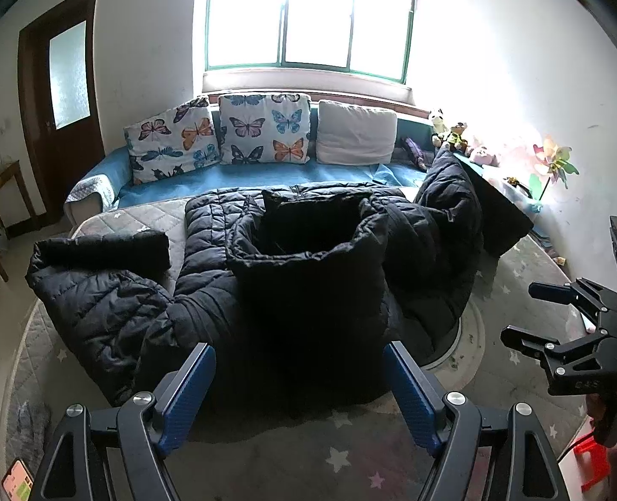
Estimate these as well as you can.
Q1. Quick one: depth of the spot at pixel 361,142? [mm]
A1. Approximately 1718 millimeters.

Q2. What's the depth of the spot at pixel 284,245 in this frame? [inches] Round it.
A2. Approximately 11 inches.

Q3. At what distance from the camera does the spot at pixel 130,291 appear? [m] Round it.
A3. Approximately 0.24 meters.

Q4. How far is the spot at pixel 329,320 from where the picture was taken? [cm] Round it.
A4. Approximately 18 centimeters.

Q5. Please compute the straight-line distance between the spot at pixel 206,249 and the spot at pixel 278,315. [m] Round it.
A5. Approximately 0.23 meters.

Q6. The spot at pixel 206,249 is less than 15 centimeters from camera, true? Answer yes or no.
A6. No.

